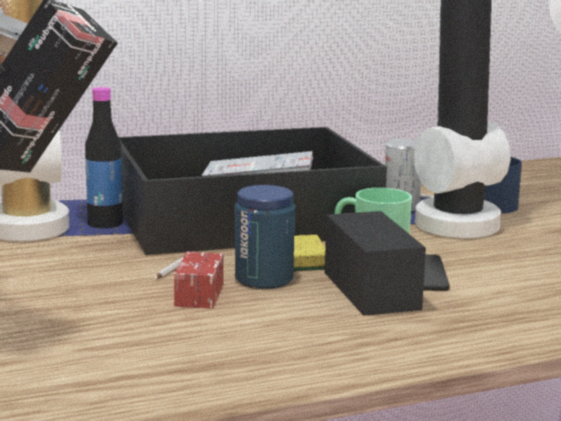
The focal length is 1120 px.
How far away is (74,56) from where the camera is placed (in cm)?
134.3

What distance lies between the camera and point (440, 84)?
72.74 inches

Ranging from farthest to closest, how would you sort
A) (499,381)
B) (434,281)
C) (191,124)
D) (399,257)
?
(191,124), (434,281), (399,257), (499,381)

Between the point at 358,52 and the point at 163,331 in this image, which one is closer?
the point at 163,331

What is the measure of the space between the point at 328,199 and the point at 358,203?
0.070 metres

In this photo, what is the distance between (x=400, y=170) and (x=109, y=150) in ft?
1.664

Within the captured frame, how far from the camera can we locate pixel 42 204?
182.7 centimetres

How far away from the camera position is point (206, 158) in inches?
80.53

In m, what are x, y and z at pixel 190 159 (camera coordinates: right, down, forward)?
(-0.163, -0.093, 2.037)

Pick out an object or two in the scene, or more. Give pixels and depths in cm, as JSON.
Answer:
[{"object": "sponge", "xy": [308, 253], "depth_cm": 169.8}, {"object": "box", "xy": [374, 262], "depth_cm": 151.6}]

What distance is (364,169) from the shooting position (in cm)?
182.0

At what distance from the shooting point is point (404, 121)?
8.650ft

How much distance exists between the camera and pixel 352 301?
157.2cm

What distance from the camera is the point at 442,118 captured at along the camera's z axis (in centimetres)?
185.1

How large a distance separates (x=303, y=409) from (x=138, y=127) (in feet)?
4.001

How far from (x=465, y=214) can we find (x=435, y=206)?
0.188ft

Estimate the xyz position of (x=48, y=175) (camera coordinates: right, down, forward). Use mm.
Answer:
(-373, -56, 1806)

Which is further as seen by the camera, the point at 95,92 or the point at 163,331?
the point at 95,92
